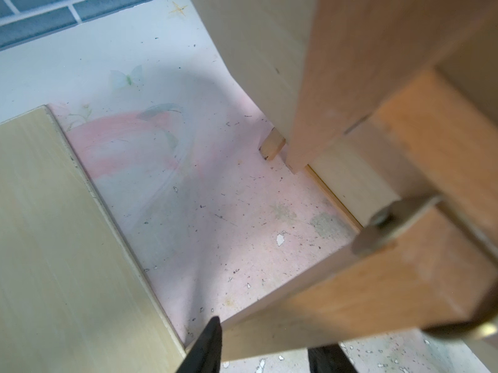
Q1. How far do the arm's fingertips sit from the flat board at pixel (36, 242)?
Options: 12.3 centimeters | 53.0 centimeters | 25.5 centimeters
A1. 25.5 centimeters

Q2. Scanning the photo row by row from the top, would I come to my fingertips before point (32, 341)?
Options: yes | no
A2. yes

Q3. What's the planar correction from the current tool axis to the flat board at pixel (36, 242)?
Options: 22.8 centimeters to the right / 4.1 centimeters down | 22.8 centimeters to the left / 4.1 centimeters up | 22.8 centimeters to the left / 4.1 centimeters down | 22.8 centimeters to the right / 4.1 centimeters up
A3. 22.8 centimeters to the left / 4.1 centimeters down

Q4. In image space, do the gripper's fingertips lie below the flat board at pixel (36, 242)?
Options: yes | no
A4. yes

